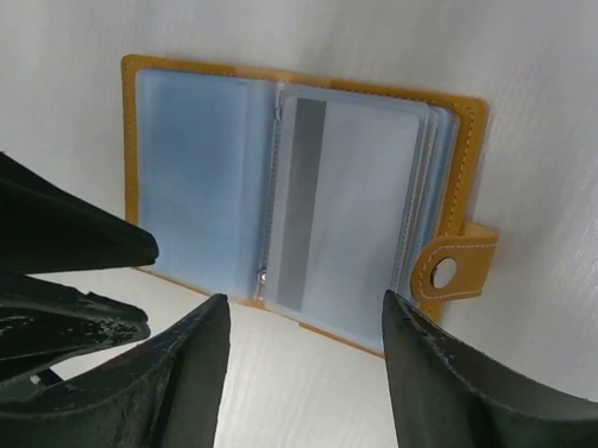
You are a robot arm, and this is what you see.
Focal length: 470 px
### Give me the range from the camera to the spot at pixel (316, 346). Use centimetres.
20.7 cm

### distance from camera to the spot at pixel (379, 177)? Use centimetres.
16.8 cm

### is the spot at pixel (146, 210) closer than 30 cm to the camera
Yes

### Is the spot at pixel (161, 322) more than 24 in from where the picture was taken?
No

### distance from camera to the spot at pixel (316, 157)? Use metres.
0.179 m

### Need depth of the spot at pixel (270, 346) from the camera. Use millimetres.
220 mm

